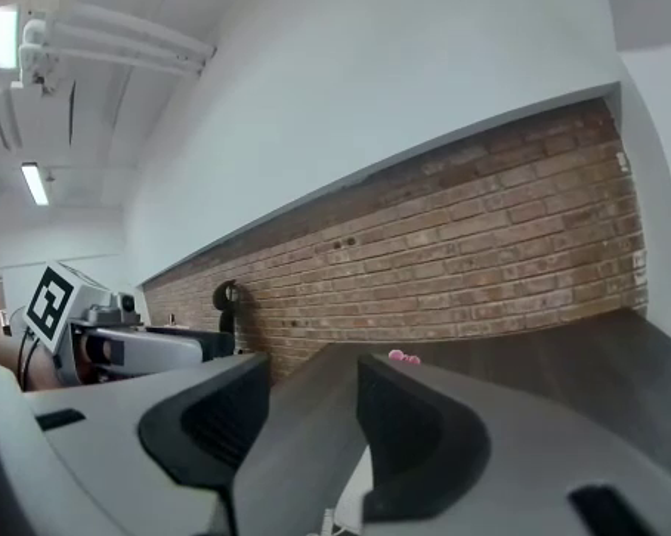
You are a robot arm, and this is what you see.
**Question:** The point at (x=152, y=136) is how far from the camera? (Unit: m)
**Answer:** 1.79

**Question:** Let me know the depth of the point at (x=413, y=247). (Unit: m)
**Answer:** 0.81

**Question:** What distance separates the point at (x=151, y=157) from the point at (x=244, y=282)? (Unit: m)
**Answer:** 2.04

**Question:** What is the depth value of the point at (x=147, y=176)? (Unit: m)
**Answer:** 1.99

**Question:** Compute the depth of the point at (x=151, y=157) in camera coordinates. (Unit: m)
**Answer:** 1.84

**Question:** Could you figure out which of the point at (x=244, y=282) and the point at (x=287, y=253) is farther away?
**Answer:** point at (x=244, y=282)

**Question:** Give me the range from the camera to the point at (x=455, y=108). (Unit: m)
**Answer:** 0.52

